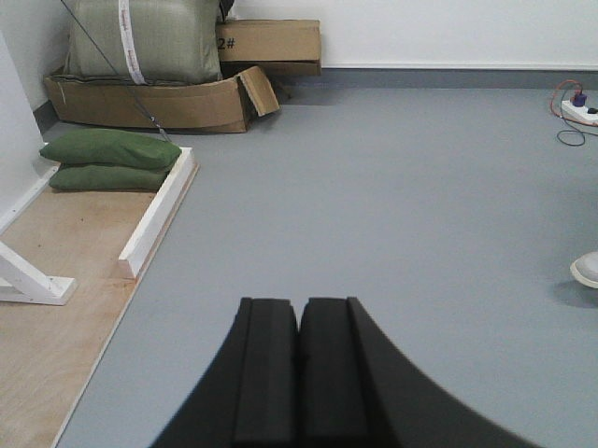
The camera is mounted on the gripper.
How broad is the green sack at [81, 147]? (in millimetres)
Just about 124 millimetres.
